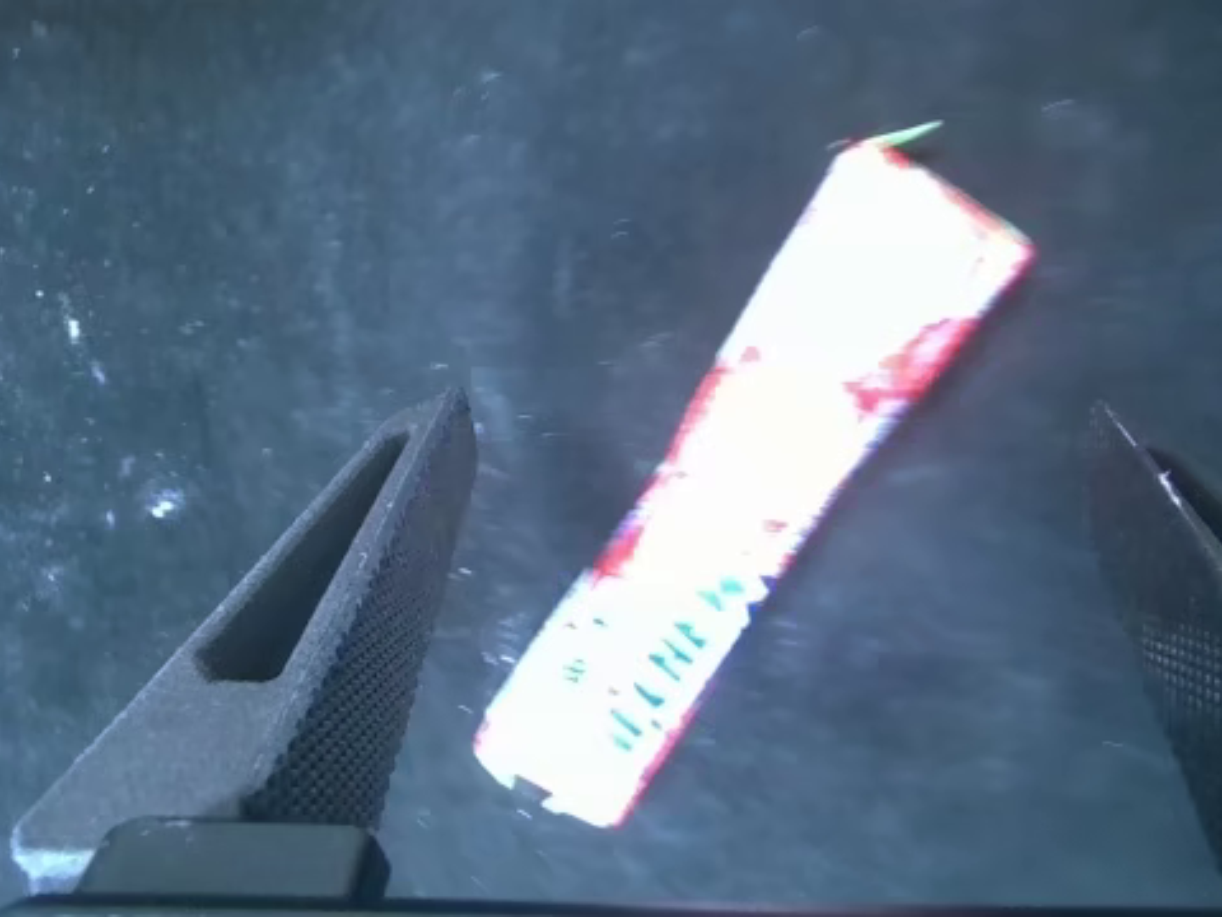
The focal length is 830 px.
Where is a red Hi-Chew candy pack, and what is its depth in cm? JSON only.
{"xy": [899, 258], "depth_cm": 12.1}
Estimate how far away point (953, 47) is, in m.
0.128
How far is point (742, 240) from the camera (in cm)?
13.8
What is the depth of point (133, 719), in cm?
7.2
